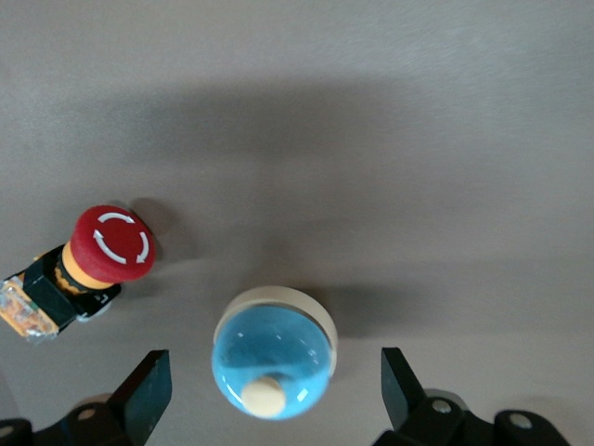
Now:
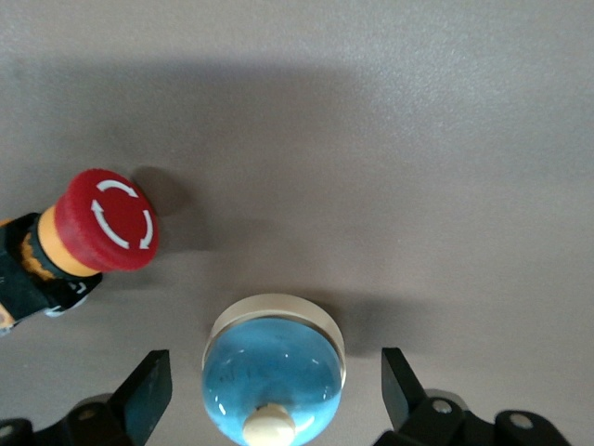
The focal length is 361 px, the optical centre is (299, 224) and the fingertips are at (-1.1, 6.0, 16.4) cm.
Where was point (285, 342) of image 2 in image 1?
[276, 325]
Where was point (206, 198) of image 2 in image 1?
[195, 216]
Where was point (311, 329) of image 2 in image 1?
[299, 314]
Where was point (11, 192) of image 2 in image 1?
[47, 231]
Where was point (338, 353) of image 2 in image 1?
[325, 334]
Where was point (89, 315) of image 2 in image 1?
[117, 320]
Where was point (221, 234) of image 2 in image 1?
[213, 243]
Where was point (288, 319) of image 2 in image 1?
[278, 306]
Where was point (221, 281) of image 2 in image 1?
[220, 281]
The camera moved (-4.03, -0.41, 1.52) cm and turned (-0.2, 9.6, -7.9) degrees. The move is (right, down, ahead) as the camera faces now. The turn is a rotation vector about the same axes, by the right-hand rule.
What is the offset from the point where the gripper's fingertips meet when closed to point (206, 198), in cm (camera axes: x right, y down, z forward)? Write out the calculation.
Match in image 1: (195, 216)
Lens distortion: small
Without the rotation = (195, 216) rotated by (0.2, -9.6, 7.9) degrees = (128, 195)
Parallax in x = 128 - 206 = -78 px
Pixels from centre = 128 - 299 = -171 px
Depth = (focal length * move right - pixels from centre * move ahead) / parallax = (361 * (-4.03) - (-171) * 1.52) / (-78) = (-1454.83 - (-259.92)) / (-78) = -1194.91 / (-78) = 15.3 cm
Right of the camera = (x - centre x) * depth / focal length = (206 - 299) * 15.3 / 361 = -3.9 cm
Down from the camera = (y - centre y) * depth / focal length = (198 - 224) * 15.3 / 361 = -1.1 cm
From the fingertips = (right, down, depth) - fingertips = (-3.9, -1.1, 15.3) - (-1.1, 6.0, 16.4) = (-2.8, -7.1, -1.1) cm
If I closed now, would that point be between the fingertips? no
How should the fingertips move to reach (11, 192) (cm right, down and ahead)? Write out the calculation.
Match in image 1: (47, 231)
Lens distortion: small
Without the rotation = (47, 231) rotated by (0.2, -9.6, 7.9) degrees = (-54, 186)
Parallax in x = -54 - 11 = -65 px
Pixels from centre = -54 - 299 = -353 px
Depth = (focal length * move right - pixels from centre * move ahead) / parallax = (361 * (-4.03) - (-353) * 1.52) / (-65) = (-1454.83 - (-536.56)) / (-65) = -918.27 / (-65) = 14.1 cm
Right of the camera = (x - centre x) * depth / focal length = (11 - 299) * 14.1 / 361 = -11.2 cm
Down from the camera = (y - centre y) * depth / focal length = (192 - 224) * 14.1 / 361 = -1.2 cm
From the fingertips = (right, down, depth) - fingertips = (-11.2, -1.2, 14.1) - (-1.1, 6.0, 16.4) = (-10.1, -7.2, -2.3) cm
If I closed now, would that point be between the fingertips? no
